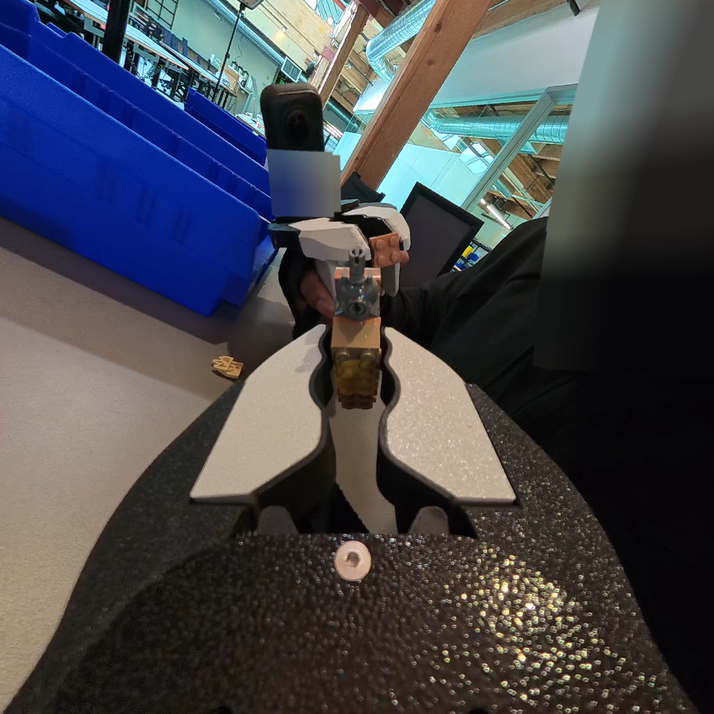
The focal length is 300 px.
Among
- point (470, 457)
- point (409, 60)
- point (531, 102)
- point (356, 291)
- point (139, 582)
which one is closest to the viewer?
point (139, 582)

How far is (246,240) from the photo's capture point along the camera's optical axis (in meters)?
0.211

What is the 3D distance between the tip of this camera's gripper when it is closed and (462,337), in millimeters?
244

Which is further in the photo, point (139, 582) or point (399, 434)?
point (399, 434)

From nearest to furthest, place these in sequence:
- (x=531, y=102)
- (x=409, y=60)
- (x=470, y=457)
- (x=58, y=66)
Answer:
(x=470, y=457)
(x=58, y=66)
(x=409, y=60)
(x=531, y=102)

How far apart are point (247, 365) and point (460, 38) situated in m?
1.845

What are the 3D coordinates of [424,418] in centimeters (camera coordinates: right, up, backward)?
(1.8, -1.7, -8.1)

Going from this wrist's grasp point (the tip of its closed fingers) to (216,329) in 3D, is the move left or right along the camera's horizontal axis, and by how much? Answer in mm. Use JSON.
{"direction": "left", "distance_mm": 117}

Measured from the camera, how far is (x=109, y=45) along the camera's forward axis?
38.66 inches

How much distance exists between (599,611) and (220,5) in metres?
7.195

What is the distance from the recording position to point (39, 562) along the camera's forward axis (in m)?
0.103

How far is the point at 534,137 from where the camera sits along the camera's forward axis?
2.985 metres

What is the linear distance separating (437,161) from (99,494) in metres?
4.851

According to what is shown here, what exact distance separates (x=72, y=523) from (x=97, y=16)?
13.445ft

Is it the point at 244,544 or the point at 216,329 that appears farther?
the point at 216,329

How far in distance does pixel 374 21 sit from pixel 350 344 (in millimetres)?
6844

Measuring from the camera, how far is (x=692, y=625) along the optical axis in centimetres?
14.4

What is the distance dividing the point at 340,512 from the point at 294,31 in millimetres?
7045

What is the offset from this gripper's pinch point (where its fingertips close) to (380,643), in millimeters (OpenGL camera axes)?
(4, -50, 102)

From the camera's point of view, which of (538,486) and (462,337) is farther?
(462,337)

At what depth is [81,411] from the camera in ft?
0.478

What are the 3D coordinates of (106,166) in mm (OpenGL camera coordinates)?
(-155, 118, -185)

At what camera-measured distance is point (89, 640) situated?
0.043 meters

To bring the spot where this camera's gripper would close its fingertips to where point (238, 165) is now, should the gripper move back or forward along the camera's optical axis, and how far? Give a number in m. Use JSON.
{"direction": "forward", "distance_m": 0.215}

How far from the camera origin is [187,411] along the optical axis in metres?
0.179

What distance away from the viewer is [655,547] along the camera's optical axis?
0.163 m

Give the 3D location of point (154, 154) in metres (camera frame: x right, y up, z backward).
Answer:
(-0.122, 0.122, -0.180)
